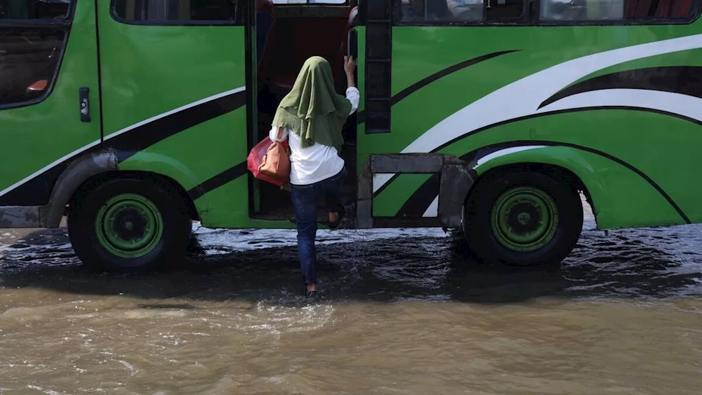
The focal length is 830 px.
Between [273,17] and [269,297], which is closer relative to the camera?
[269,297]

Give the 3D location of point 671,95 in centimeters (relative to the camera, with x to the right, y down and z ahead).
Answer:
(249, -79, 648)

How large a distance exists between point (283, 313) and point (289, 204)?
1.37m

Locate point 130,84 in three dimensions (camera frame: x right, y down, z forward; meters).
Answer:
(-1.67, -0.86, 6.32)

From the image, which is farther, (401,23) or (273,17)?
(273,17)

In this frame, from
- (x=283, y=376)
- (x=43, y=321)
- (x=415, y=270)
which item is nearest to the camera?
(x=283, y=376)

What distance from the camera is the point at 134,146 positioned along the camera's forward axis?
6.40 meters

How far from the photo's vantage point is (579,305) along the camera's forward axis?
5.96 metres

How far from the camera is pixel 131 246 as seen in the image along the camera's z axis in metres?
6.71

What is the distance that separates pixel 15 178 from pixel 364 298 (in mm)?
2833

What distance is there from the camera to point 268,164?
19.3 feet

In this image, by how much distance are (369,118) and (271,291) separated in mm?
1524

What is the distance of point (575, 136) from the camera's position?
6.49 metres

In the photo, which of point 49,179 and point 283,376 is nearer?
point 283,376

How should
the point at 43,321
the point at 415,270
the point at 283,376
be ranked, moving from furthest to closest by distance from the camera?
the point at 415,270, the point at 43,321, the point at 283,376

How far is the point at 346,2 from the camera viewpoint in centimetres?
855

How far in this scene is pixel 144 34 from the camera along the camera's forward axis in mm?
6266

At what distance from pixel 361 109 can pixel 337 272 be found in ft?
4.47

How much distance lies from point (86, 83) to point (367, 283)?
2.63m

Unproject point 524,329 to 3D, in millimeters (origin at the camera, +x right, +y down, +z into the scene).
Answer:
(1133, 867, 5453)

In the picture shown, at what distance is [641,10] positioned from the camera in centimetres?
638

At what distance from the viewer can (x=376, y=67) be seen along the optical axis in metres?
6.39

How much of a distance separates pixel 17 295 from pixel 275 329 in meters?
2.15
